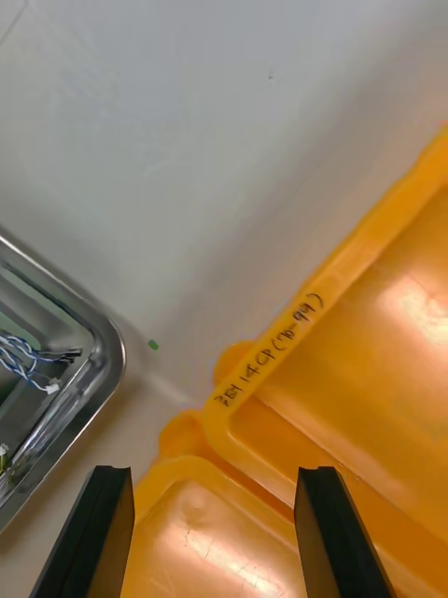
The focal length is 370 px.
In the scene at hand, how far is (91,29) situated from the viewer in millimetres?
225

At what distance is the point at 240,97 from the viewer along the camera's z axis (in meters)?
0.23

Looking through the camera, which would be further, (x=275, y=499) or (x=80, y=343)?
(x=80, y=343)

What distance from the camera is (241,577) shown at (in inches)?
11.80

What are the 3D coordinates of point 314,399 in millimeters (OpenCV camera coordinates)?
(71, 73, 268)

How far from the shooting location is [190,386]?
0.891 feet

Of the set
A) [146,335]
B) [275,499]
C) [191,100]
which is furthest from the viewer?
[146,335]

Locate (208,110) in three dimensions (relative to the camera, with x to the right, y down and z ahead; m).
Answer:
(-0.005, -0.120, 0.234)

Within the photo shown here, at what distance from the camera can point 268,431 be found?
0.24 m

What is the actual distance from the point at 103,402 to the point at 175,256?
0.11m

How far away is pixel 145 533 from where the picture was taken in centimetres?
29.3

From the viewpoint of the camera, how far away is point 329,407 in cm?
26.9

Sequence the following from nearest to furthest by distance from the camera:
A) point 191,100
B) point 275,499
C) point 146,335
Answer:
point 275,499 < point 191,100 < point 146,335

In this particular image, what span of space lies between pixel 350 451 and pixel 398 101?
24.4 centimetres

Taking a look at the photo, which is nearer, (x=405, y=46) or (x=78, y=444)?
(x=405, y=46)

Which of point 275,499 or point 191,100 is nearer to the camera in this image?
point 275,499

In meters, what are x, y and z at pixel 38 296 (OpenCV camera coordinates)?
(-0.125, -0.001, 0.258)

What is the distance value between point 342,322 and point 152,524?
0.22m

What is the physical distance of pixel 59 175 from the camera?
0.24 meters

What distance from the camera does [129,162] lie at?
241 millimetres

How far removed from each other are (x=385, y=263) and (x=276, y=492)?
0.16m

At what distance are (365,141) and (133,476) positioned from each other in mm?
295

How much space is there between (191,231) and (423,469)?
0.25 m
